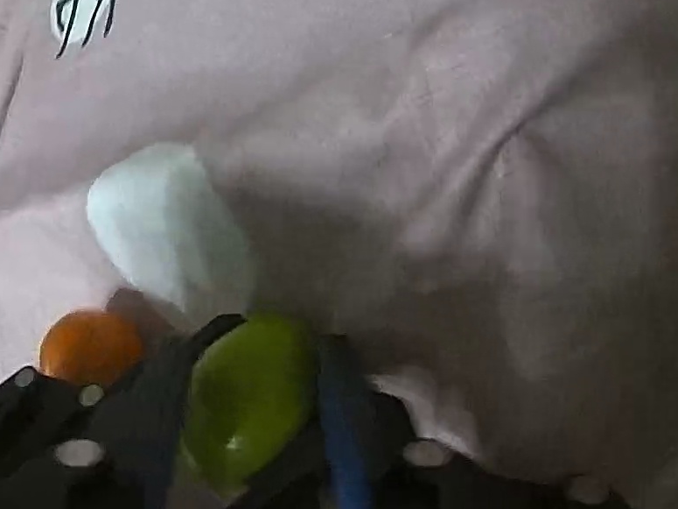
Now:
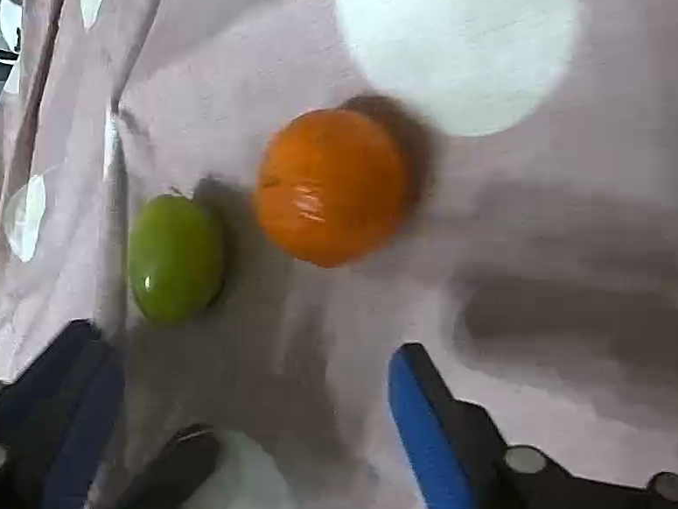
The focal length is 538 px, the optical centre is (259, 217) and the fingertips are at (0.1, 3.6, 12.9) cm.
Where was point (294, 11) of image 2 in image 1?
[86, 194]
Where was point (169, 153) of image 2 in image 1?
[4, 293]
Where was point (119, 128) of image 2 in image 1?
out of view
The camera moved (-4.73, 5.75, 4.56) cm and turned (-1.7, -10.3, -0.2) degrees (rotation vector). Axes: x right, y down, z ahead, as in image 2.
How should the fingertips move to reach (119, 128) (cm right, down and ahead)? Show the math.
Match in image 1: out of view, so can't triangulate
Estimated depth ≈ 23.7 cm
Right of the camera ≈ -6.4 cm
Down from the camera ≈ -4.0 cm
From the fingertips = (right, down, depth) - fingertips = (-6.4, -4.0, 23.7) - (0.1, 3.6, 12.9) = (-6.5, -7.6, 10.8) cm
Between the fingers? no
